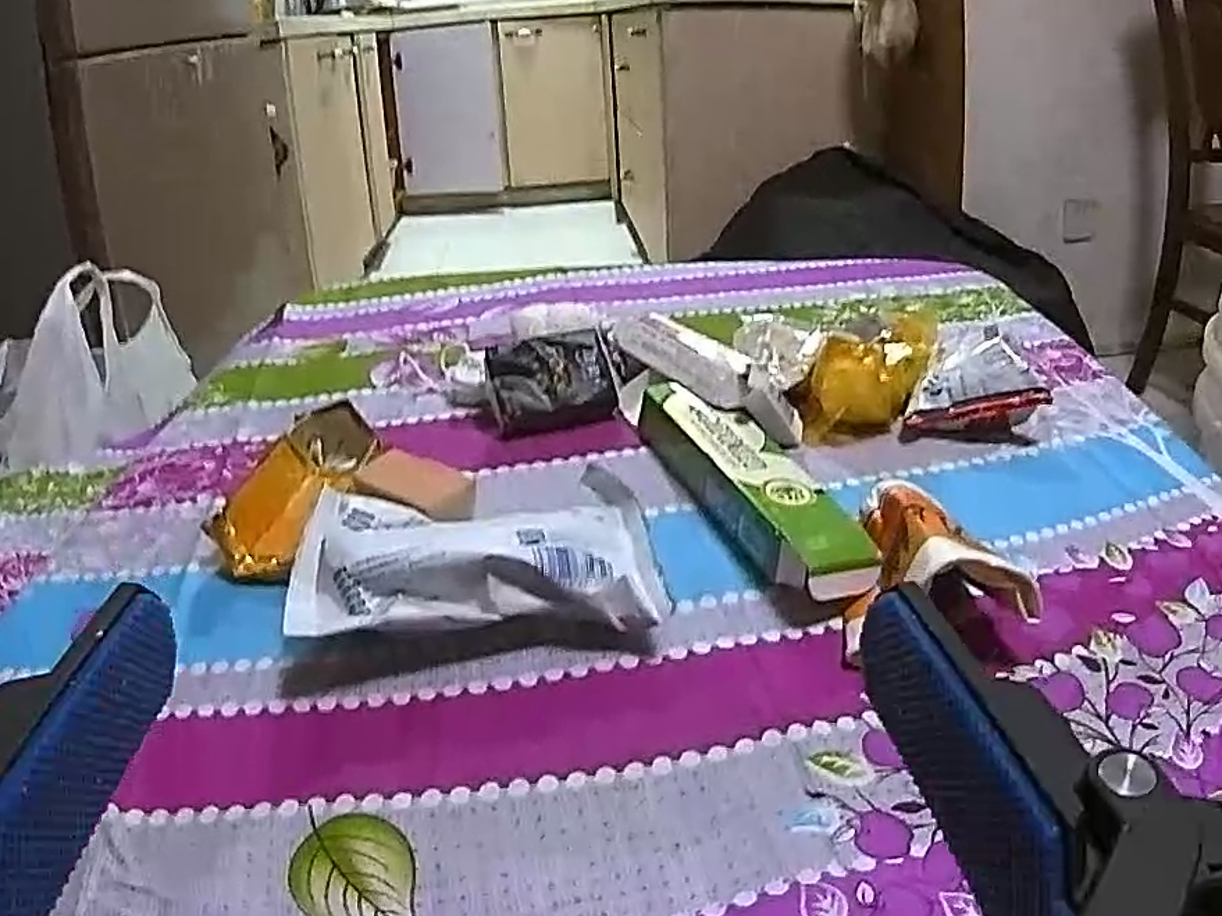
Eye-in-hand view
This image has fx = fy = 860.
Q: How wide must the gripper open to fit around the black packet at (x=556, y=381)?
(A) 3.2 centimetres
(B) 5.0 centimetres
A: (B)
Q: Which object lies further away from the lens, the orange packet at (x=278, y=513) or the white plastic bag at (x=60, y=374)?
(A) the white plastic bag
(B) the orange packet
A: (A)
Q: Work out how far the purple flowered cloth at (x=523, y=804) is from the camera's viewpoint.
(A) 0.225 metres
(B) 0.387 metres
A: (A)
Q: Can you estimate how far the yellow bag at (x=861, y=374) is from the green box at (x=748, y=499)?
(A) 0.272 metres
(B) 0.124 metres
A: (B)
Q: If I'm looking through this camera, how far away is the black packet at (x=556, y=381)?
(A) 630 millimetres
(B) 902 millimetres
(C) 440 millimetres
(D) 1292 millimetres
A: (C)
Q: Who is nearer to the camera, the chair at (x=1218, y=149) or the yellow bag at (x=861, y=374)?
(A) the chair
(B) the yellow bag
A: (B)
